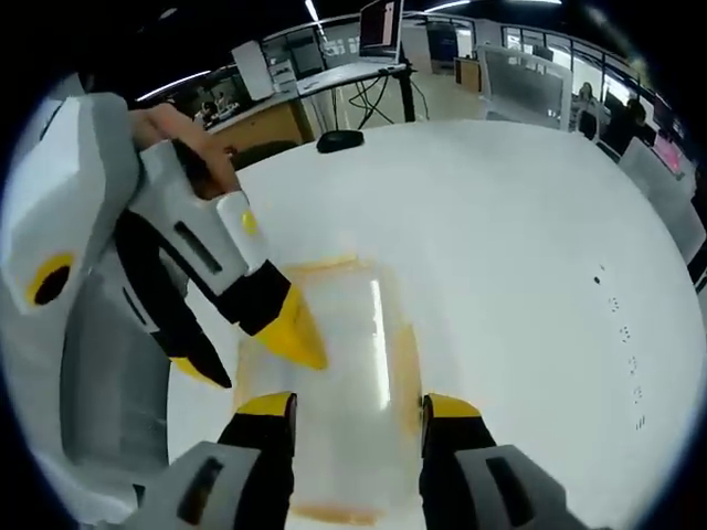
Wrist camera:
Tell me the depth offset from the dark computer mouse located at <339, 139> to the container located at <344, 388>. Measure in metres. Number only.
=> -0.224
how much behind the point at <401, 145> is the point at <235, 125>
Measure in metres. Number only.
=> 0.961
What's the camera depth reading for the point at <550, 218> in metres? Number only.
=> 0.241
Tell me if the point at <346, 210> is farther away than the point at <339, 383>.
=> yes
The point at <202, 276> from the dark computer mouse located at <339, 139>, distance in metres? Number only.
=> 0.447
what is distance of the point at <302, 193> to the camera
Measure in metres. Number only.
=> 0.368
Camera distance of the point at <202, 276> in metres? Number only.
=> 0.080
